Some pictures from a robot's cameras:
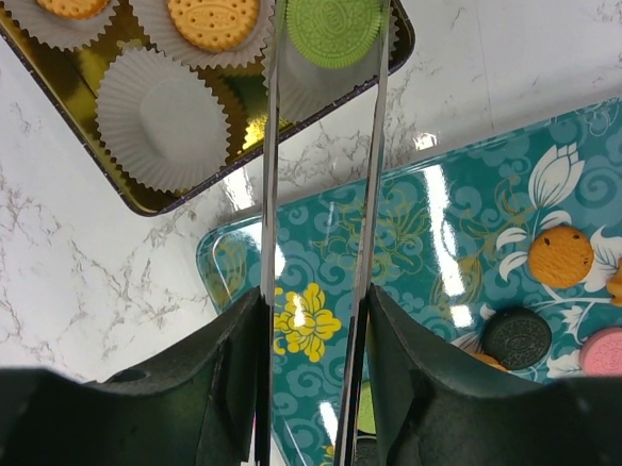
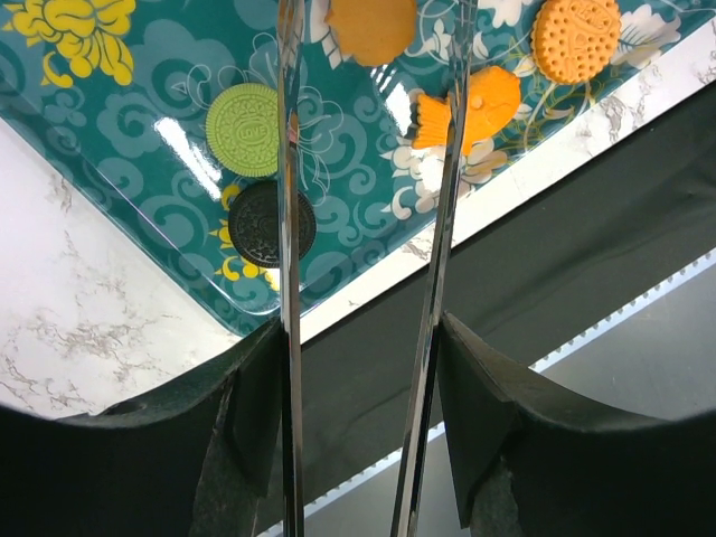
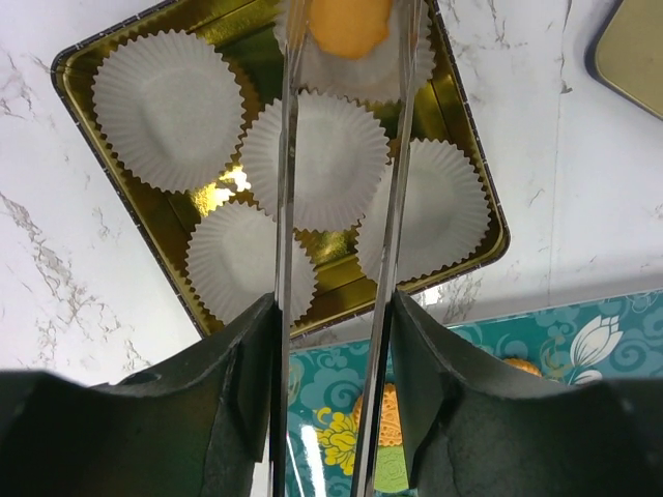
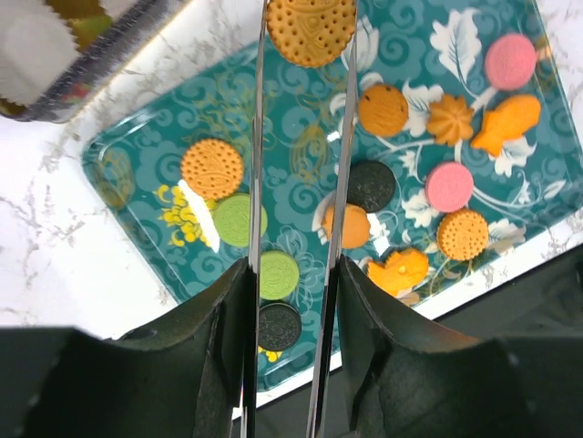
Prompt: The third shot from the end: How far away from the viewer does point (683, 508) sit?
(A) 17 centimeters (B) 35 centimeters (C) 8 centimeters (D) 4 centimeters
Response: (D) 4 centimeters

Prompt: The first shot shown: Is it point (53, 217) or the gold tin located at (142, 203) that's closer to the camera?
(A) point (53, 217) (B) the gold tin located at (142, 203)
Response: (B) the gold tin located at (142, 203)

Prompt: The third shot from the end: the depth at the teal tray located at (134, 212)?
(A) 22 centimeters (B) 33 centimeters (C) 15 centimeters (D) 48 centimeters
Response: (A) 22 centimeters

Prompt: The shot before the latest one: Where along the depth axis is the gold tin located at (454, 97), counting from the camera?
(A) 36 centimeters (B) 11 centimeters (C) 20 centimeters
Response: (C) 20 centimeters

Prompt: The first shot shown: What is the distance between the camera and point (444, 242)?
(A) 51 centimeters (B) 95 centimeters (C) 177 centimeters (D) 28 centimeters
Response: (D) 28 centimeters

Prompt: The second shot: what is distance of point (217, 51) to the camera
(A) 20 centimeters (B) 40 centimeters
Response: (A) 20 centimeters

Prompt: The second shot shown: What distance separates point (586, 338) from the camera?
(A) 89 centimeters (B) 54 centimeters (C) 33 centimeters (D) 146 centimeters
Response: (C) 33 centimeters

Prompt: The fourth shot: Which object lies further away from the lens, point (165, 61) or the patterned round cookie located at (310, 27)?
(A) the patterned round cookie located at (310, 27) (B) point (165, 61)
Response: (B) point (165, 61)

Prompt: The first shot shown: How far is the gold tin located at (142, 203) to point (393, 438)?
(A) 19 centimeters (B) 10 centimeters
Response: (A) 19 centimeters

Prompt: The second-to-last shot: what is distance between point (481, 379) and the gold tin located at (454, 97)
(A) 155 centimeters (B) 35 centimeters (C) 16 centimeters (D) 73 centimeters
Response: (C) 16 centimeters

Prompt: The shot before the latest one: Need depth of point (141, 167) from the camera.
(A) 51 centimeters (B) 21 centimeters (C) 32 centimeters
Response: (B) 21 centimeters

